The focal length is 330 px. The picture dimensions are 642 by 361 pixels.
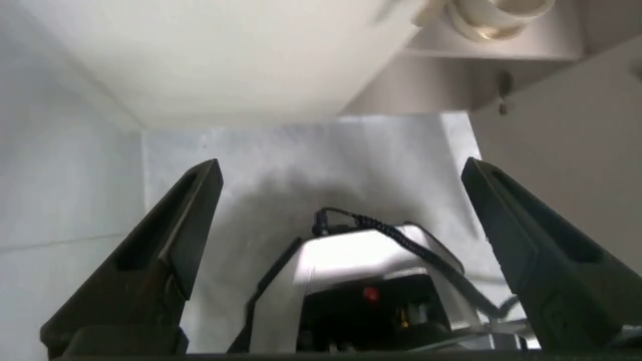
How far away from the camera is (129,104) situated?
49.2 cm

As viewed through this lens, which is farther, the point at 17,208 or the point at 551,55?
the point at 551,55

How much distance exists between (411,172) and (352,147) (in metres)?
0.189

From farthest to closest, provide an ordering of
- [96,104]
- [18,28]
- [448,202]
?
[448,202] → [96,104] → [18,28]

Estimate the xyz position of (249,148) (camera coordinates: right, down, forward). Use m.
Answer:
(-0.182, -0.094, 0.818)

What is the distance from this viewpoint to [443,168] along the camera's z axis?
0.952m

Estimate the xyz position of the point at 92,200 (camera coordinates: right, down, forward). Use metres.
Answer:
(-0.367, 0.022, 0.511)

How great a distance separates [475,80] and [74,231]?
2.914ft

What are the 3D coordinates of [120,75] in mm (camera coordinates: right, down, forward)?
(-250, -138, 396)

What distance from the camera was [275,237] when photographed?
0.823m

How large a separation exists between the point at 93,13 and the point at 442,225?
2.937 feet

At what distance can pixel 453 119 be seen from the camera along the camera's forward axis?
3.209 ft

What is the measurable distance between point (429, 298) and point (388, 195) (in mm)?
328

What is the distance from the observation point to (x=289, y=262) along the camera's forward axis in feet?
1.942

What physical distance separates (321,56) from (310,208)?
48.2 centimetres

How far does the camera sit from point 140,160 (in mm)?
727

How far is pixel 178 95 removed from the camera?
0.484 metres

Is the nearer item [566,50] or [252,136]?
[566,50]

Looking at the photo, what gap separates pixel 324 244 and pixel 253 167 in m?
0.318

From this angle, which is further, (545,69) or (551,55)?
(545,69)

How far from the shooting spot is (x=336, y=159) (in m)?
0.874

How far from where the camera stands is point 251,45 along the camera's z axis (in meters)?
0.369

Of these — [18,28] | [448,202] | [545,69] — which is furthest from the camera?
[448,202]
